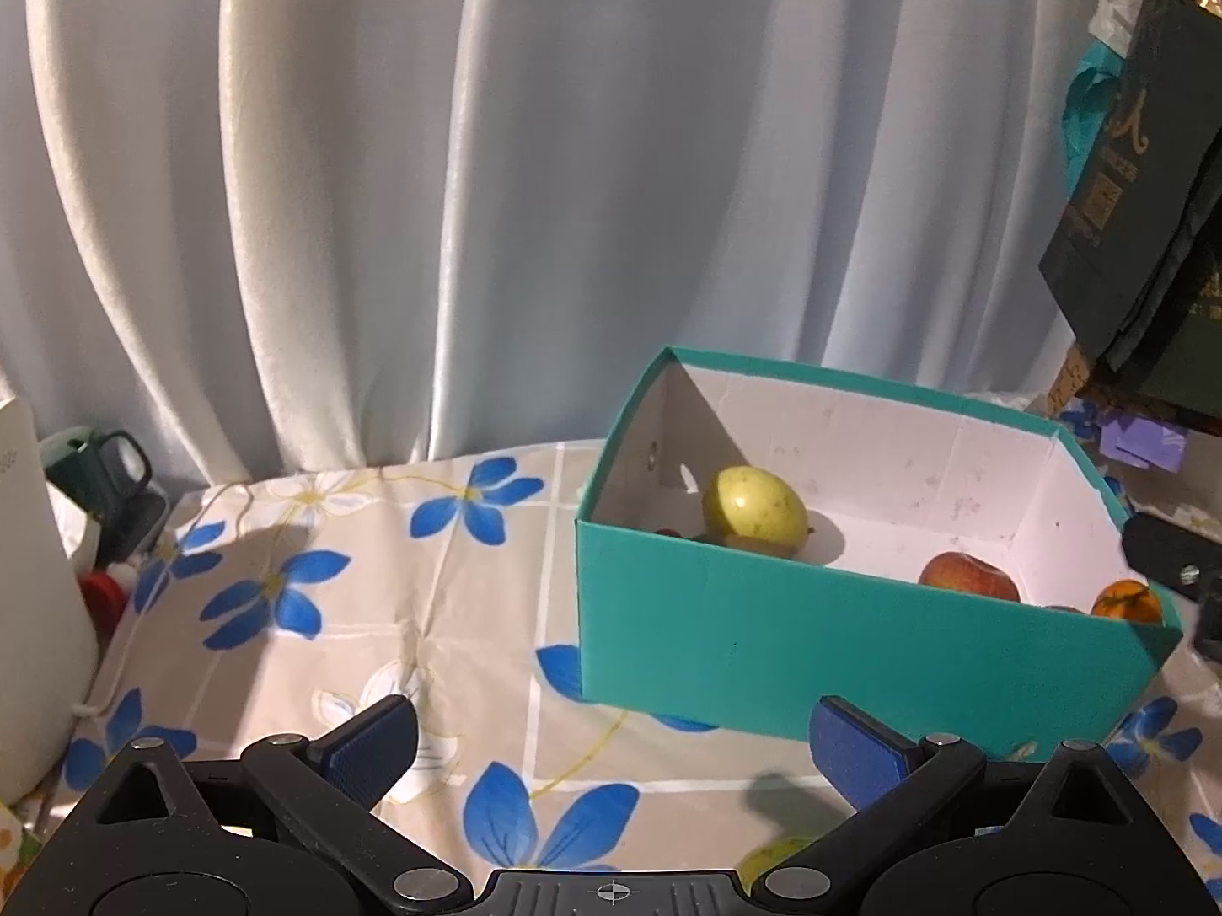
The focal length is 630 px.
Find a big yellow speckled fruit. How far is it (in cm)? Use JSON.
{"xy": [752, 511], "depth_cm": 35.5}
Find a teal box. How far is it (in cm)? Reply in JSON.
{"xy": [902, 474], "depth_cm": 40.6}
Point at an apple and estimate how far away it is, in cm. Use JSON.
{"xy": [957, 572], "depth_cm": 30.8}
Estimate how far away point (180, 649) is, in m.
0.320
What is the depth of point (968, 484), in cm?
39.5
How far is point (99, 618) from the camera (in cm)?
32.5
